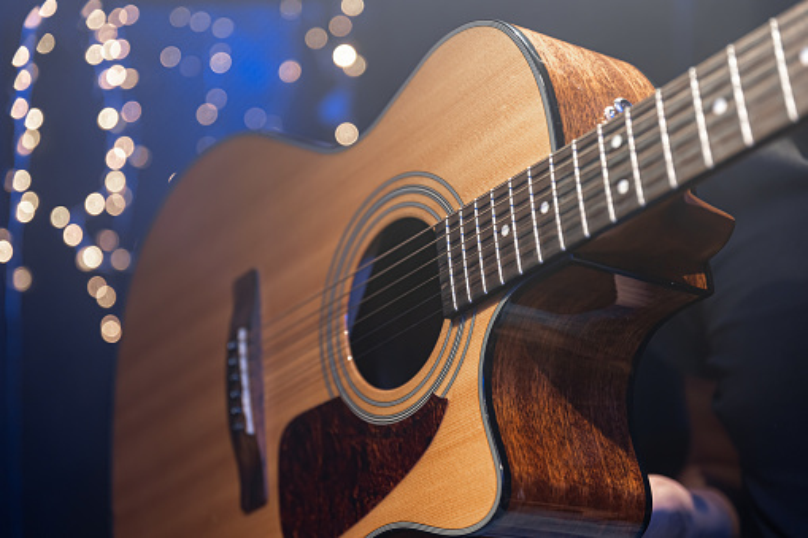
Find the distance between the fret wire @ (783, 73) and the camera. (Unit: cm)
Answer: 48.4 centimeters
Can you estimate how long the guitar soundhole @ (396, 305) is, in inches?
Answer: 4.1 inches
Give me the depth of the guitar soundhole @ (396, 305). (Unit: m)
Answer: 0.708 meters
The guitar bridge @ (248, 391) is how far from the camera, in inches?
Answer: 31.6 inches
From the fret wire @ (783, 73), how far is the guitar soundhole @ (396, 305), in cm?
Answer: 29.6 centimeters
